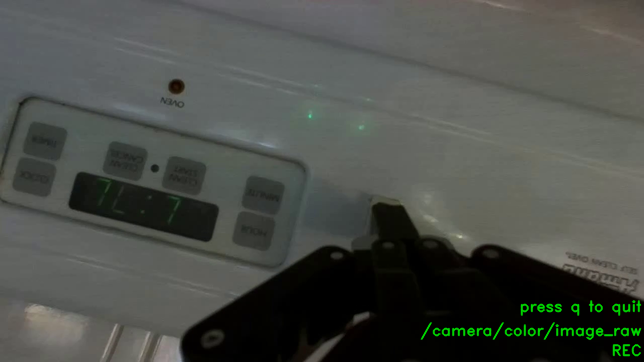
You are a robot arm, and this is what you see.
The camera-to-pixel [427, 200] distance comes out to 18.2 centimetres.
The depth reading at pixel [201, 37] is 18.4 centimetres.
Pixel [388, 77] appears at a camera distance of 18.7 centimetres.
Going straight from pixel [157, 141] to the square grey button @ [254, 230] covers 6.5 centimetres.
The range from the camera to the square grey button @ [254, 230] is 18.0 centimetres.
